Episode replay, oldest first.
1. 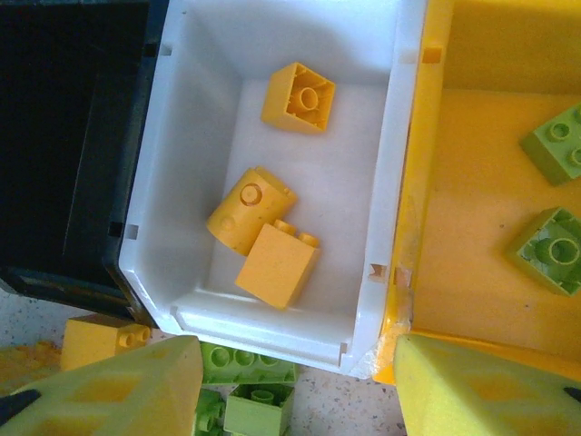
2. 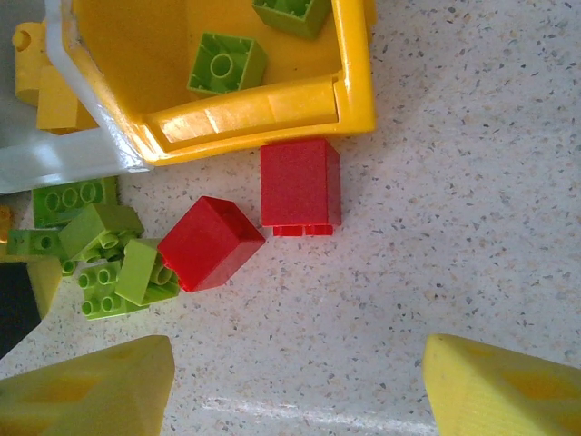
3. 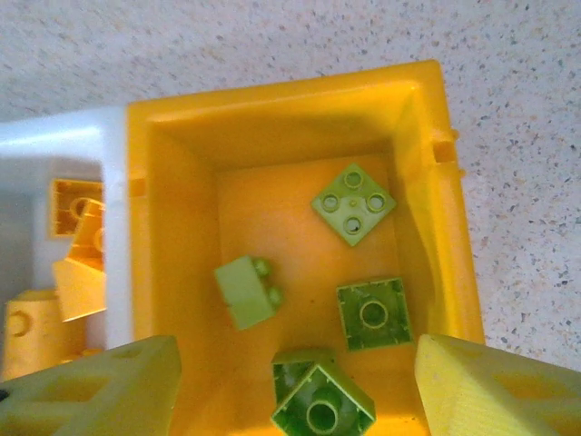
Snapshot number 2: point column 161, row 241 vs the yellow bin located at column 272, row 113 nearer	The yellow bin located at column 272, row 113
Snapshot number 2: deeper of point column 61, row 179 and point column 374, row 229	Point column 61, row 179
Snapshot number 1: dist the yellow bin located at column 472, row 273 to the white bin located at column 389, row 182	9.7 cm
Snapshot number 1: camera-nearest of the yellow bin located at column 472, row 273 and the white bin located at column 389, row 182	The white bin
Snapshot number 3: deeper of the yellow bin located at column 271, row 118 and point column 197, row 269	Point column 197, row 269
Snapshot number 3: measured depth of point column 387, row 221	19.3 cm
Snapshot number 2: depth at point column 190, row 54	21.6 cm
